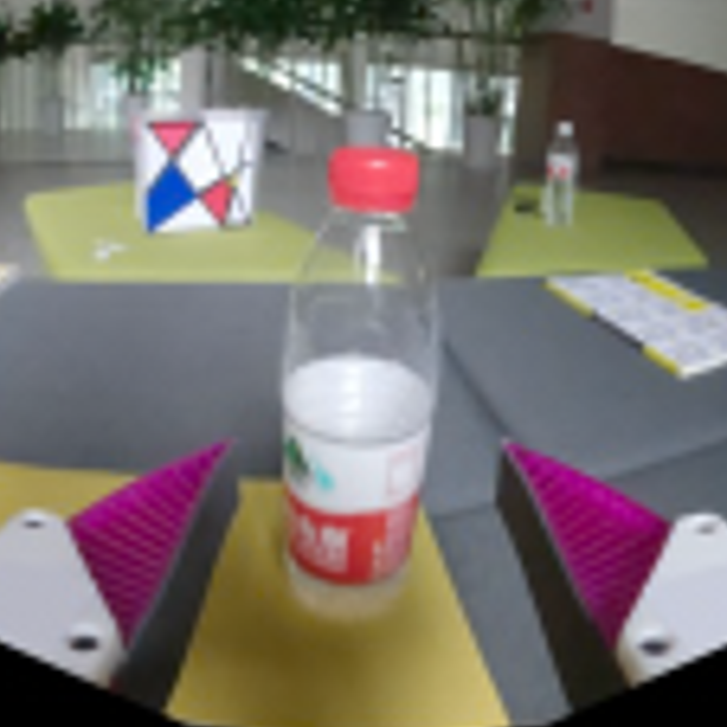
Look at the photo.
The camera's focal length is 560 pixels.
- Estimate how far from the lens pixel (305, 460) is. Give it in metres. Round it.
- 0.23 m
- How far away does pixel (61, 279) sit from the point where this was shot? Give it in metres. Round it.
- 0.76 m
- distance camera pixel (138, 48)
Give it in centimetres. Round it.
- 491 cm
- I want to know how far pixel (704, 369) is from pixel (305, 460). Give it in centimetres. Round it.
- 58 cm
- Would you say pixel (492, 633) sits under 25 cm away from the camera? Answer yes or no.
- no
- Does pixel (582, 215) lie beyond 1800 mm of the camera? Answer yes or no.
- no
